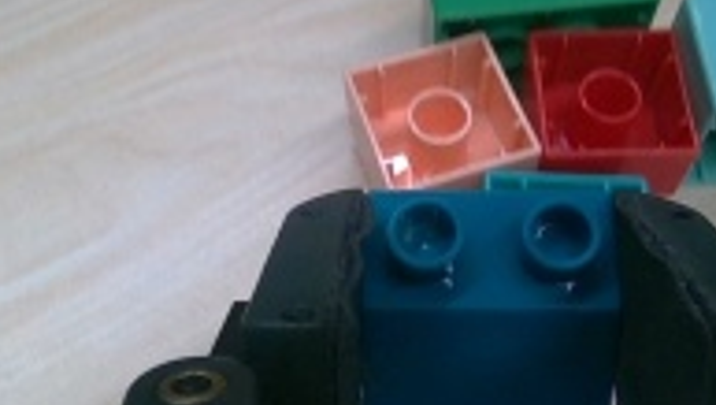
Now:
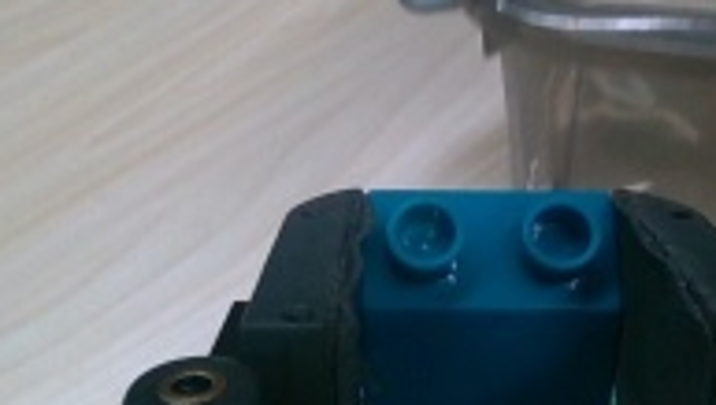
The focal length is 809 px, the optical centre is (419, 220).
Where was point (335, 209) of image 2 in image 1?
on the gripper
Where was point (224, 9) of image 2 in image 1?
out of view
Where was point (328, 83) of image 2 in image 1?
out of view
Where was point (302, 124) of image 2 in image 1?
out of view
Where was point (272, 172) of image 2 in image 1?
out of view
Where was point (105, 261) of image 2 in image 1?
out of view
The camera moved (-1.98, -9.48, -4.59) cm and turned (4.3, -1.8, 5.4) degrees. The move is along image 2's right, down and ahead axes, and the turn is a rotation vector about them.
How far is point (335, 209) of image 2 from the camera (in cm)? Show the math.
Match in image 1: it moves with the camera, so can't triangulate
Depth ≈ 10.7 cm
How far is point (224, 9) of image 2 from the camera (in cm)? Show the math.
Match in image 1: out of view, so can't triangulate
Depth ≈ 35.3 cm
